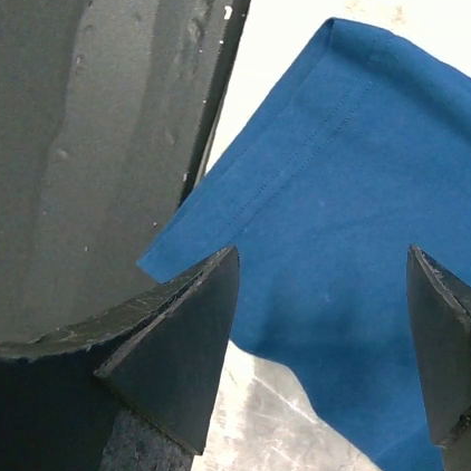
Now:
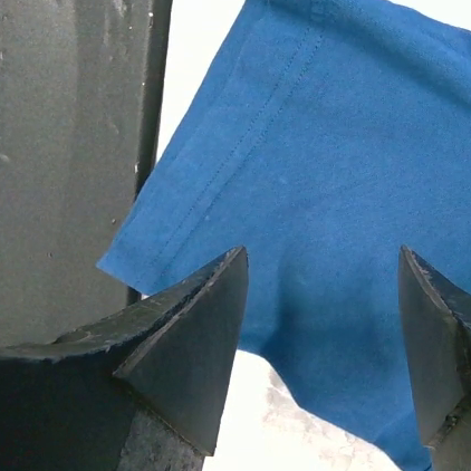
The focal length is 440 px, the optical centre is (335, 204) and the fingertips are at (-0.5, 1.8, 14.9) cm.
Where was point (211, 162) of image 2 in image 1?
[257, 179]
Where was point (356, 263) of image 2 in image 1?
[380, 286]
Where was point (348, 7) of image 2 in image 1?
[403, 58]
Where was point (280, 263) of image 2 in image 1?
[309, 280]
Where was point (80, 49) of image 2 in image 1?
[151, 64]
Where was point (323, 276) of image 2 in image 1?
[347, 295]
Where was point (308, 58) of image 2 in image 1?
[359, 98]
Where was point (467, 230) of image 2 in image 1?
out of view
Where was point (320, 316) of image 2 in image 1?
[342, 332]
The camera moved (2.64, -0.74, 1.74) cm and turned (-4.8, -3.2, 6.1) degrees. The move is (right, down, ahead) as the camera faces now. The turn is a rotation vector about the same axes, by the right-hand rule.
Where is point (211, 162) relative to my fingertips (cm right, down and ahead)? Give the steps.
Match in image 1: (257, 179)
Lens distortion: small
With the camera's turn undone = (257, 179) rotated by (4.8, 3.2, -6.1) degrees = (277, 149)
Parallax in x = 277 − 211 = 66 px
Pixels from centre = 277 − 335 = -58 px
Depth = (focal length × move right − pixels from centre × move ahead) ÷ parallax = (440 × 2.64 − (-58) × 1.74) ÷ 66 = (1161.6 − (-100.92)) ÷ 66 = 1262.52 ÷ 66 = 19.1 cm
Right of the camera = (x − centre x) × depth ÷ focal length = (211 − 335) × 19.1 ÷ 440 = -5.4 cm
Down from the camera = (y − centre y) × depth ÷ focal length = (162 − 204) × 19.1 ÷ 440 = -1.8 cm
Offset = (right, down, depth) − fingertips = (-5.4, -1.8, 19.1) − (-0.5, 1.8, 14.9) = (-4.9, -3.6, 4.2) cm
Is that point where the fingertips would close? no
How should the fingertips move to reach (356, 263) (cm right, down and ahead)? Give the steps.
Match in image 1: (380, 286)
Lens distortion: small
With the camera's turn undone = (380, 286) rotated by (4.8, 3.2, -6.1) degrees = (411, 242)
Parallax in x = 411 − 356 = 55 px
Pixels from centre = 411 − 335 = 76 px
Depth = (focal length × move right − pixels from centre × move ahead) ÷ parallax = (440 × 2.64 − 76 × 1.74) ÷ 55 = (1161.6 − 132.24) ÷ 55 = 1029.36 ÷ 55 = 18.7 cm
Right of the camera = (x − centre x) × depth ÷ focal length = (356 − 335) × 18.7 ÷ 440 = 0.9 cm
Down from the camera = (y − centre y) × depth ÷ focal length = (263 − 204) × 18.7 ÷ 440 = 2.5 cm
Offset = (right, down, depth) − fingertips = (0.9, 2.5, 18.7) − (-0.5, 1.8, 14.9) = (1.4, 0.7, 3.8) cm
Is that point where the fingertips would close? no
